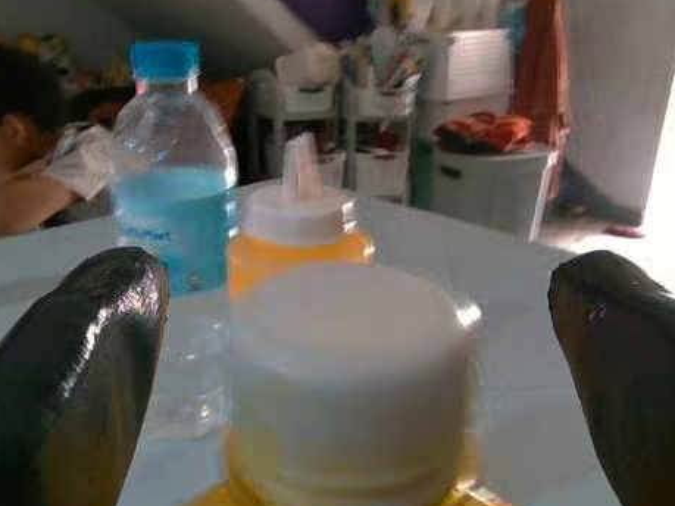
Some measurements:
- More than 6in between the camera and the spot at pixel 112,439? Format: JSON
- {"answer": false}
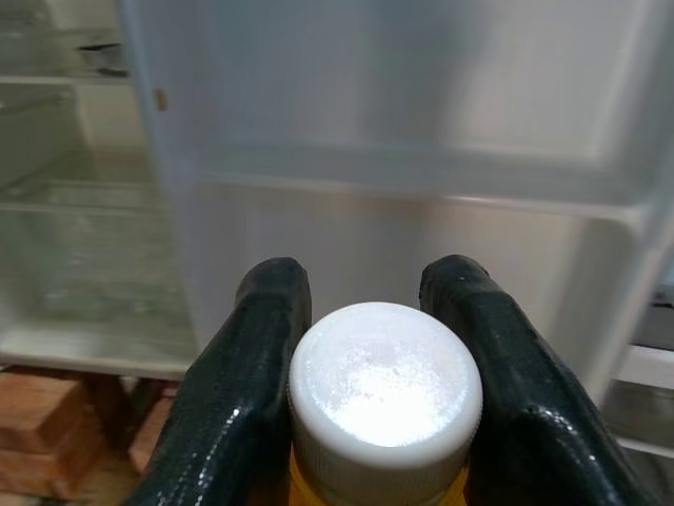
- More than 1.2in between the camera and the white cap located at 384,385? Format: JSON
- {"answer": true}
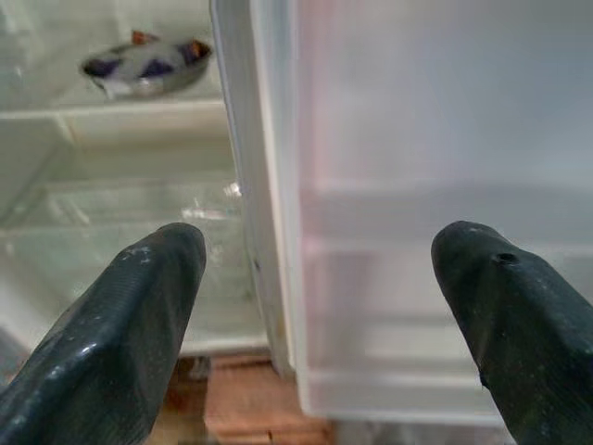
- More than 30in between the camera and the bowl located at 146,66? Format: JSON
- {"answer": false}
